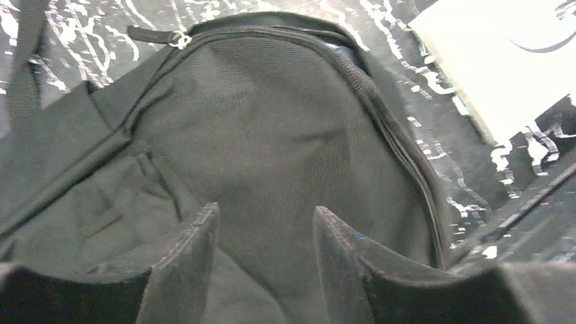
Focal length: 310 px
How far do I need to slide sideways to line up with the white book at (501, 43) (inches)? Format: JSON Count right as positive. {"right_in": 8.9}
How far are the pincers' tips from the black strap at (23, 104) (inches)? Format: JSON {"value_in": 11.0}
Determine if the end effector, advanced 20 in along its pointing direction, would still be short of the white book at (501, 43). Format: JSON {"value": false}
